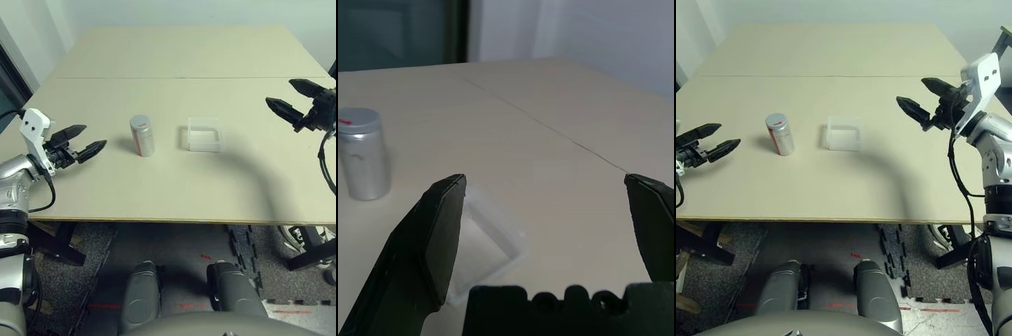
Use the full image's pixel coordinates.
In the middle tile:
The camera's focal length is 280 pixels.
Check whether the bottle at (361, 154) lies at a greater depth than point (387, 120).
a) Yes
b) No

b

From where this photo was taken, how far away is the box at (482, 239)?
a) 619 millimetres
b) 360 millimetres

b

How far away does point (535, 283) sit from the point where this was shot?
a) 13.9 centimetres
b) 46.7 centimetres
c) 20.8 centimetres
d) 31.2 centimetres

d

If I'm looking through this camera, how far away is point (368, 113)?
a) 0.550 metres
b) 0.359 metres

b

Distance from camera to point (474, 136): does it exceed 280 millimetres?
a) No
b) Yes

b

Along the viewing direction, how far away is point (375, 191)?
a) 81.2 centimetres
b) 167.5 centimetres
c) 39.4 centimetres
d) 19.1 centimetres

c

